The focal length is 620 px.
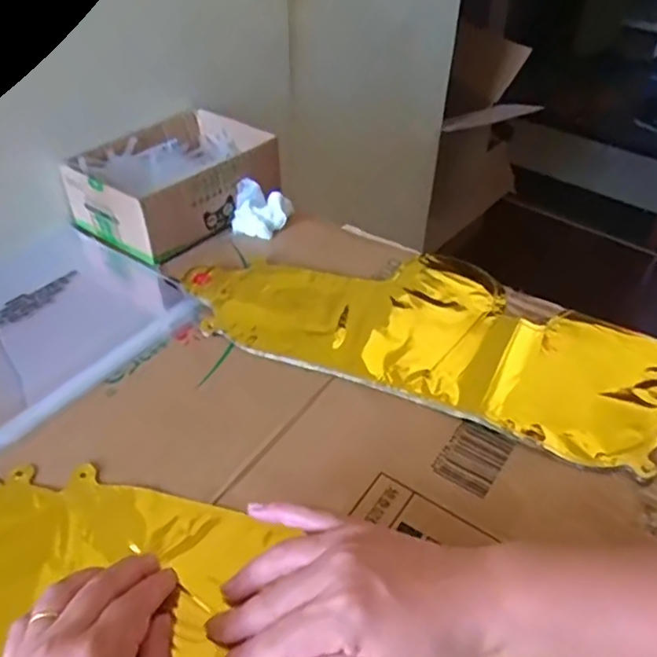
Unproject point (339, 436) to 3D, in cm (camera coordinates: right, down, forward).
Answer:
(0.8, 7.6, 43.8)

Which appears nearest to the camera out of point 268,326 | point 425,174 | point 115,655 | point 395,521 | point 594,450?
point 115,655

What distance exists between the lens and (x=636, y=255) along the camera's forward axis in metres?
1.980

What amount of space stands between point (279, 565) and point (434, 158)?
118.2cm

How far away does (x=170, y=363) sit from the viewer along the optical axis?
49.7 centimetres

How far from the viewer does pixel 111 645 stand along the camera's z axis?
0.945 ft

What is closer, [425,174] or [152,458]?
[152,458]

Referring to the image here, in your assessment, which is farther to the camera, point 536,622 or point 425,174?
point 425,174

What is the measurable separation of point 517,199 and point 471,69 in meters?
0.742

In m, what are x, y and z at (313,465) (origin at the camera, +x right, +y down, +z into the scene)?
(-0.010, 0.093, 0.418)

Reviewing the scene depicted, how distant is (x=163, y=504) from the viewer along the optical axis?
0.397m

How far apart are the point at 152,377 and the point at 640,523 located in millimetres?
360

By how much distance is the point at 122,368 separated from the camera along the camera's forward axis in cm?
49.0

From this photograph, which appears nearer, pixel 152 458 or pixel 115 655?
pixel 115 655

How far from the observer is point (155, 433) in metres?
0.446

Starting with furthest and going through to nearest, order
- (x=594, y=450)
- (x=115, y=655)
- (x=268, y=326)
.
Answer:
(x=268, y=326) > (x=594, y=450) > (x=115, y=655)

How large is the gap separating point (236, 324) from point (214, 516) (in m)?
0.179

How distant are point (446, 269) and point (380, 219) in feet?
3.239

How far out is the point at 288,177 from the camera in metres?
1.570

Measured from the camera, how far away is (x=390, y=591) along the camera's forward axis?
0.291 metres

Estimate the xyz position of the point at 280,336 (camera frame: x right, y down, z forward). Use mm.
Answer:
(-40, 7, 514)

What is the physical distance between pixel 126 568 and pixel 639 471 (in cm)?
33.4

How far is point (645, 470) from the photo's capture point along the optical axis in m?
0.420
